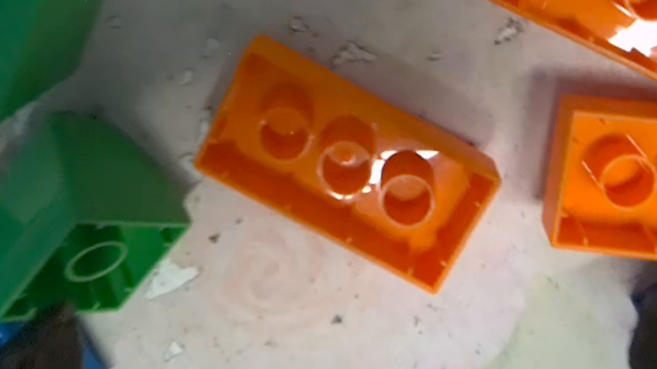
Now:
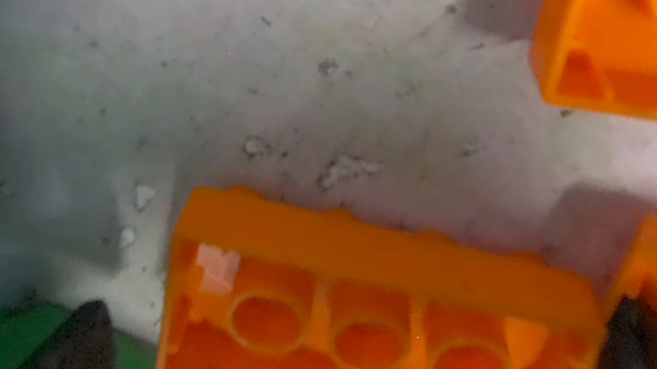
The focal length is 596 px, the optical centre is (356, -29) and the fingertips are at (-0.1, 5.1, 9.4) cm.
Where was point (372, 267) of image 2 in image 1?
[360, 109]
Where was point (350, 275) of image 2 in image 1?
[344, 113]
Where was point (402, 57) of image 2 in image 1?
out of view
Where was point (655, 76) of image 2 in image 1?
[550, 16]
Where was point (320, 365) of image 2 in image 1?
[304, 187]
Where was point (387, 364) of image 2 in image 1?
[352, 189]
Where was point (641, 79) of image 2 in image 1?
[542, 12]
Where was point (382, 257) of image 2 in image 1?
[368, 105]
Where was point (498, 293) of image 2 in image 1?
[438, 145]
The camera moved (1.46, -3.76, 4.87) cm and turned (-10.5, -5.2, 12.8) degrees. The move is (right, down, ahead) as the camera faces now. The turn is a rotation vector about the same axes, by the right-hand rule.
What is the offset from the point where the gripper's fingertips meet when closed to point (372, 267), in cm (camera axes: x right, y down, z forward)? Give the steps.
Match in image 1: (360, 109)
Lens distortion: small
Without the rotation = (360, 109) rotated by (10.5, 5.2, -12.8) degrees = (431, -11)
Disparity in y = -11 - 267 = -278 px
Pixels from centre = -11 - (-29) = 18 px
Depth = (focal length * move down - pixels from centre * move ahead) / disparity = (596 * (-3.76) - 18 * 4.87) / (-278) = (-2240.96 - 87.66) / (-278) = -2328.62 / (-278) = 8.4 cm
Right of the camera: about 0.2 cm
Down from the camera: about 3.9 cm
Offset = (right, down, depth) - fingertips = (0.2, 3.9, 8.4) - (-0.1, 5.1, 9.4) = (0.3, -1.2, -1.0) cm
If I closed now, would that point be between the fingertips? maybe
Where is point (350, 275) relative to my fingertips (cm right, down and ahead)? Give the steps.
Match in image 1: (344, 113)
Lens distortion: small
Without the rotation = (344, 113) rotated by (10.5, 5.2, -12.8) degrees = (417, -4)
Disparity in y = -4 - 275 = -279 px
Pixels from centre = -4 - (-29) = 25 px
Depth = (focal length * move down - pixels from centre * move ahead) / disparity = (596 * (-3.76) - 25 * 4.87) / (-279) = (-2240.96 - 121.75) / (-279) = -2362.71 / (-279) = 8.5 cm
Right of the camera: about -0.1 cm
Down from the camera: about 4.0 cm
Offset = (right, down, depth) - fingertips = (-0.1, 4.0, 8.5) - (-0.1, 5.1, 9.4) = (0.0, -1.1, -0.9) cm
If I closed now, would that point be between the fingertips? maybe
